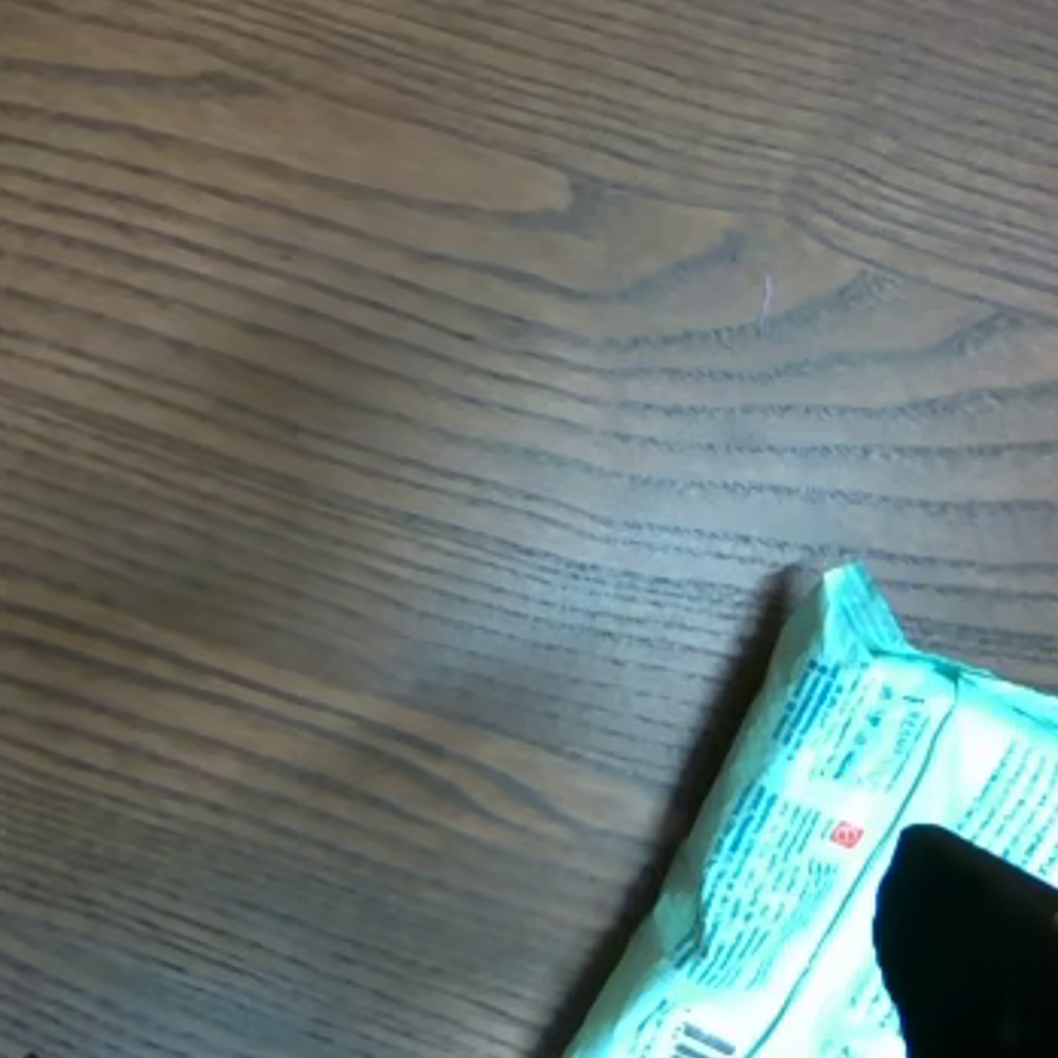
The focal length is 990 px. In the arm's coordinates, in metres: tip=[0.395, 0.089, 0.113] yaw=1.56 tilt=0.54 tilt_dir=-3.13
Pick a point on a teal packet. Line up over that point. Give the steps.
Teal packet: at (892, 743)
Going straight down, the gripper lands at: (401, 720)
Error right in the picture ≈ 0.091 m
Error up in the picture ≈ 0.000 m
Picture right, in the arm's axes = (cos(yaw), sin(yaw)) = (cos(1.56), sin(1.56)) = (0.011, 1.000)
Picture up, in the arm's axes = (-sin(yaw), cos(yaw)) = (-1.000, 0.011)
Move = error right × picture right + error up × picture up = 0.091 × (0.011, 1.000) + 0.000 × (-1.000, 0.011) = (0.001, 0.091) m
New position = tip + move = (0.395, 0.089) + (0.001, 0.091) = (0.396, 0.180) m
Distance to move = √(0.001² + 0.091²) = 0.091 m
Lined up before the move (within 0.02 m)? 0.091 ≥ 0.02, so no
